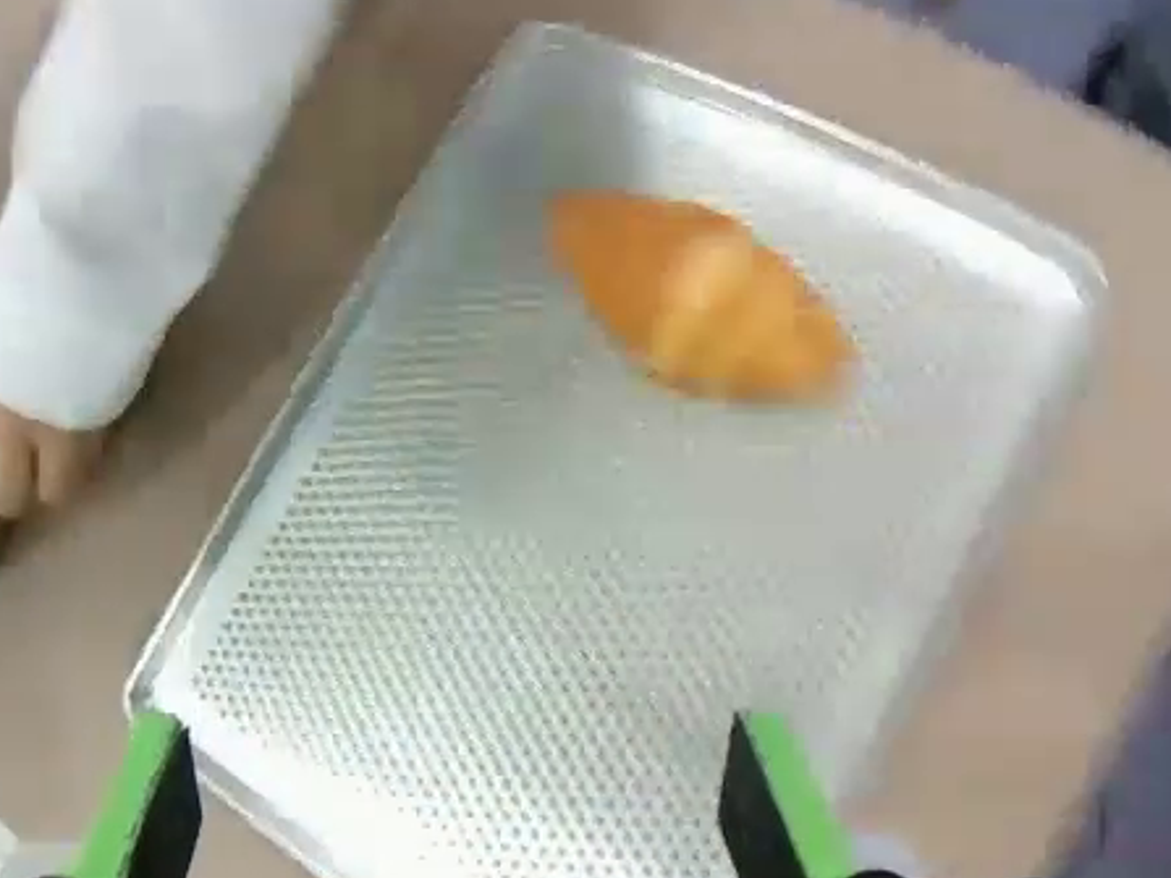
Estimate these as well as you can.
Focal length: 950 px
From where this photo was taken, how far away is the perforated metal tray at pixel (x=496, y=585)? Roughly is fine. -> 411 millimeters
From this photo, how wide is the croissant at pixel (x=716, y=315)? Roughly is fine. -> 69 millimeters
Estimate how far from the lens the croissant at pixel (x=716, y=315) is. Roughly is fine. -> 360 millimeters
